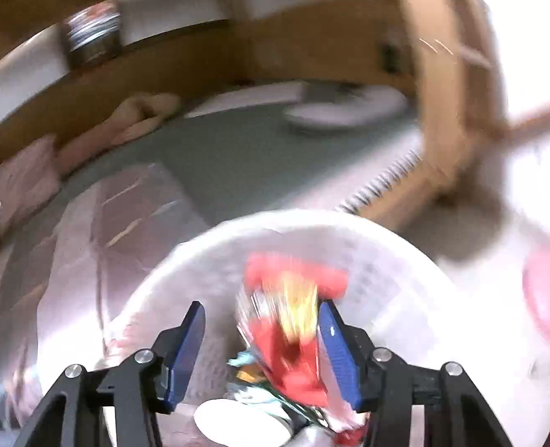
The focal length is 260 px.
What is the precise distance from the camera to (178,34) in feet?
3.915

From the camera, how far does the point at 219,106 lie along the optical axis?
3.411ft

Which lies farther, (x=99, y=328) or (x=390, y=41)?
(x=390, y=41)

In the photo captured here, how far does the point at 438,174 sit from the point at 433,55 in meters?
0.241

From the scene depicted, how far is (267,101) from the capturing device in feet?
3.109

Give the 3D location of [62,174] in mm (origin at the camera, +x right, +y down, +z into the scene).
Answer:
(-967, -249, 855)

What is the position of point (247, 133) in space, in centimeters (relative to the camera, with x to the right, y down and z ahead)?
(-7.5, -25.0, 67.5)

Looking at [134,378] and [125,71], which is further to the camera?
[125,71]

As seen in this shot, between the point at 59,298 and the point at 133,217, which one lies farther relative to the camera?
the point at 133,217

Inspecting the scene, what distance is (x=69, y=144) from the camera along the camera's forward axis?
89.5 cm

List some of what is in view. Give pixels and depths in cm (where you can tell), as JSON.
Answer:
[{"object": "white mesh trash basket", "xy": [401, 279]}, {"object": "white lid", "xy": [243, 424]}, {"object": "red snack wrapper", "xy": [289, 324]}, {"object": "wooden bed post", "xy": [442, 108], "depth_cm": 36.2}]

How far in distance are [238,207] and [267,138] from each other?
294 millimetres

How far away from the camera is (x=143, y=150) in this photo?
31.32 inches

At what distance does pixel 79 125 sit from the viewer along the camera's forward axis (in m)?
1.090

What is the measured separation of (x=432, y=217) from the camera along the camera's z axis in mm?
817

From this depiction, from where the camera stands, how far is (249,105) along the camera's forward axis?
3.113 ft

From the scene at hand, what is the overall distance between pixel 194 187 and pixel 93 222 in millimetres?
261

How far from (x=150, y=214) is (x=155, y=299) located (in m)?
0.280
